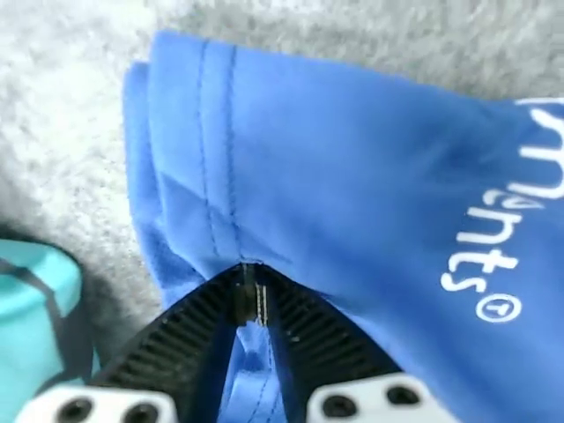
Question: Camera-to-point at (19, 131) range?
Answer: 3.9 in.

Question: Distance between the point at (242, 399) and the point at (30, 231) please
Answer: 3.5 in.

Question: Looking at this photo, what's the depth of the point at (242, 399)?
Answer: 5.5 in.

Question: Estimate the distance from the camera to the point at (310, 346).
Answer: 3.5 in.

